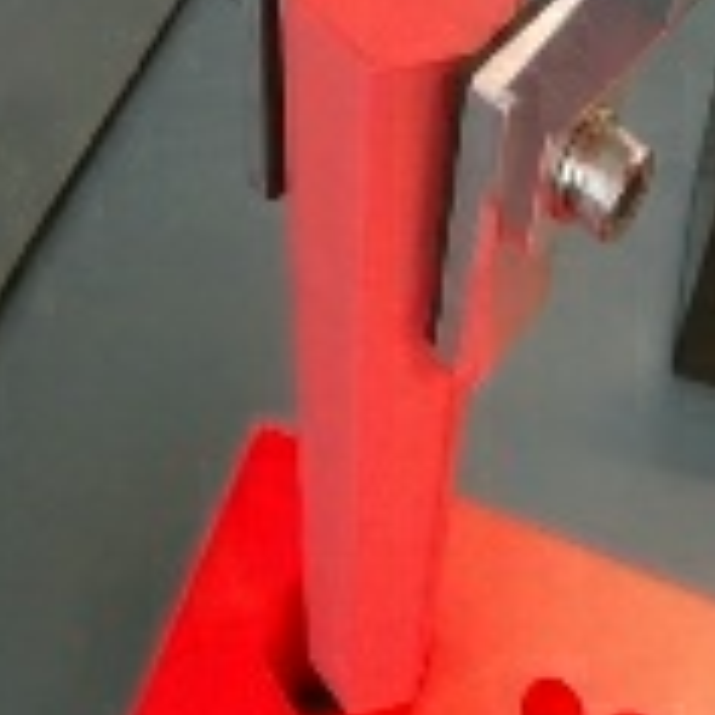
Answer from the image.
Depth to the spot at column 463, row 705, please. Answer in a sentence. Seen from the camera, the spot at column 463, row 705 lies at a depth of 9.1 inches.
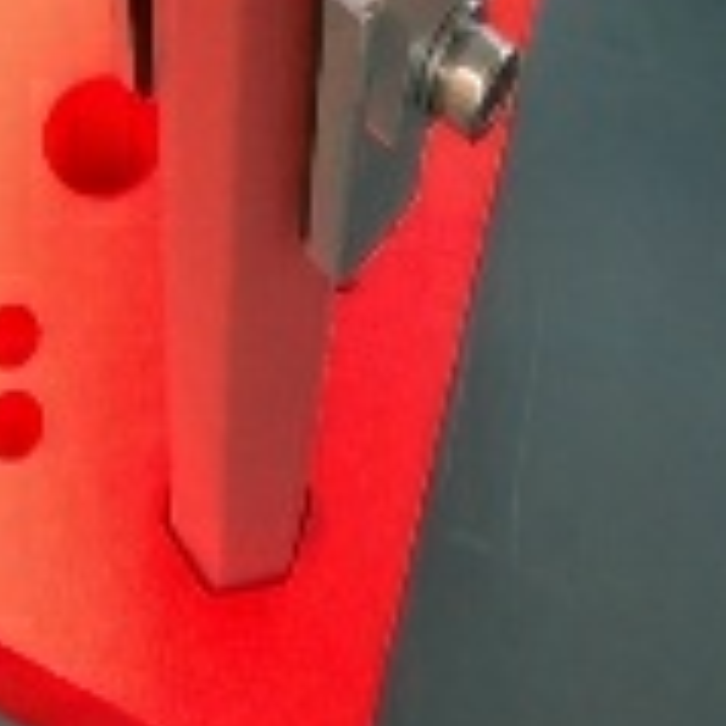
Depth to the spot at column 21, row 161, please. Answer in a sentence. Seen from the camera, the spot at column 21, row 161 lies at a depth of 9.8 inches.
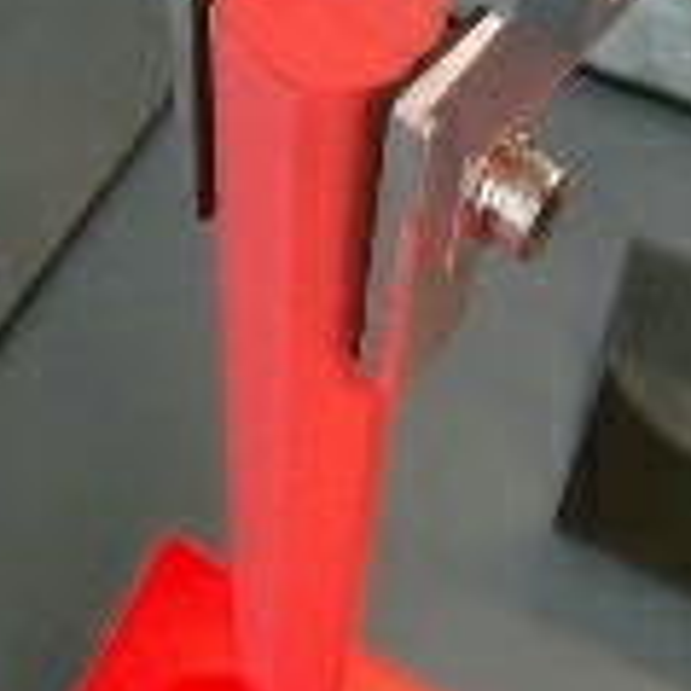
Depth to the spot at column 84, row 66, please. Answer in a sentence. Seen from the camera, the spot at column 84, row 66 lies at a depth of 18.4 inches.
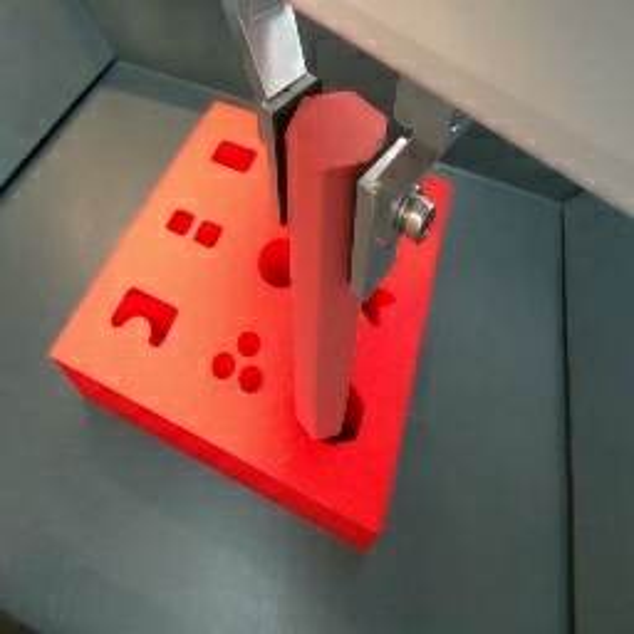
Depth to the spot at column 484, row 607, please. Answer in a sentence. Seen from the camera, the spot at column 484, row 607 lies at a depth of 9.4 inches.
